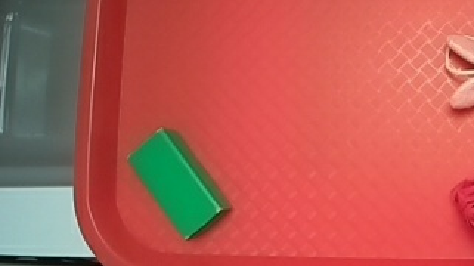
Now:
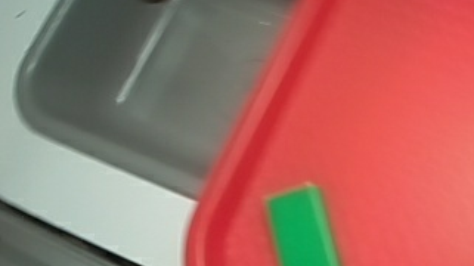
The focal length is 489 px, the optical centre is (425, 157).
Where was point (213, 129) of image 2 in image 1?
[70, 117]
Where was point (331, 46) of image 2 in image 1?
[137, 1]
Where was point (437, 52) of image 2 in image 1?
out of view
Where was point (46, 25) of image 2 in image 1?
out of view
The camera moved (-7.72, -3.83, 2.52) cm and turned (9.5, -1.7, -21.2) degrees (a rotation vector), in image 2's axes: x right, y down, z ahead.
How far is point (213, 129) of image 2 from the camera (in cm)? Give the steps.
In image 1: (70, 117)
Lens distortion: too large to triangulate
Depth by eye ≈ 28.8 cm
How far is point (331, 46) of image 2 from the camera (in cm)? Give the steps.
In image 1: (137, 1)
Lens distortion: too large to triangulate
Depth by eye ≈ 29.4 cm
